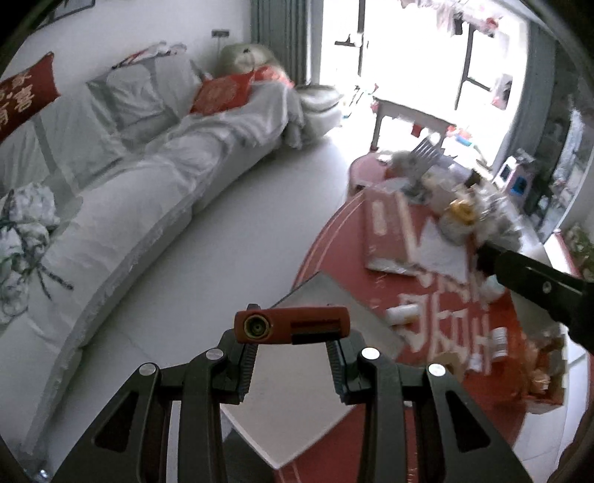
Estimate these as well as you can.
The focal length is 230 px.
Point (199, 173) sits 85.6 centimetres from the camera.
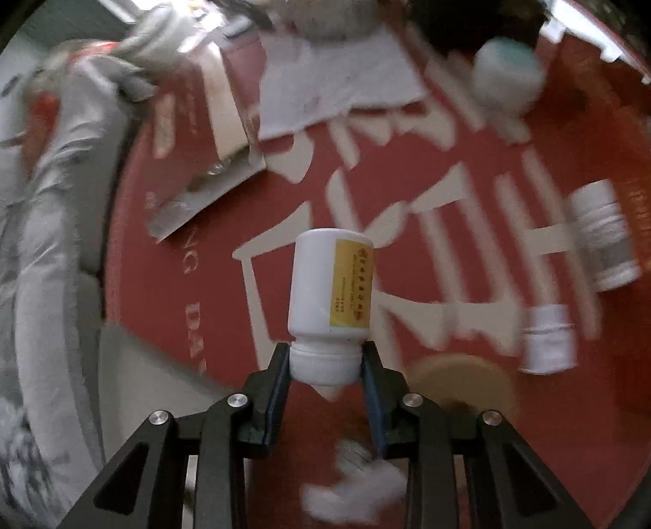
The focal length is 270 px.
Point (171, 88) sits 26.3 centimetres from the camera.
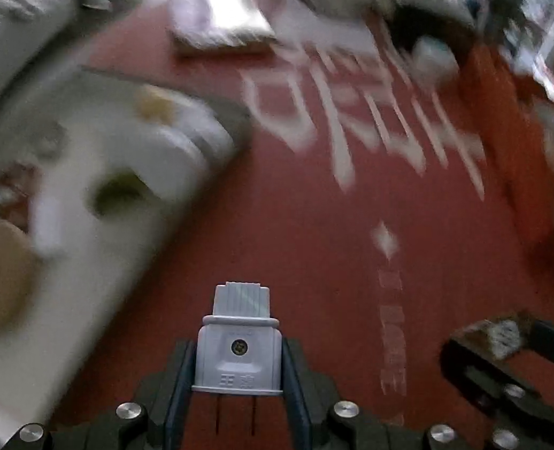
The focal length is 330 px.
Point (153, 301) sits 18.7 centimetres from the camera.
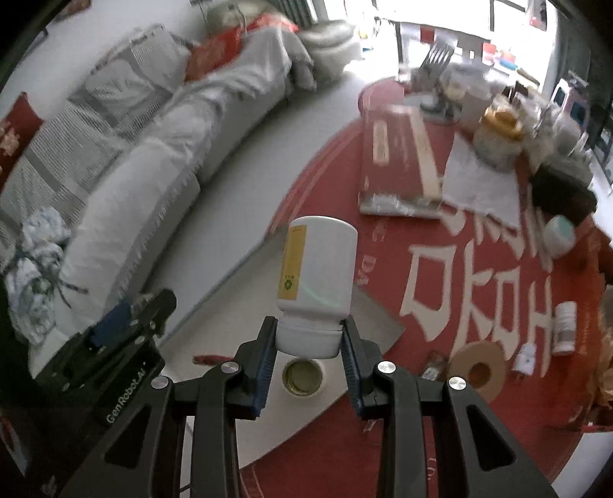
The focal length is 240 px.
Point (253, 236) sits 94.3 centimetres from the camera.
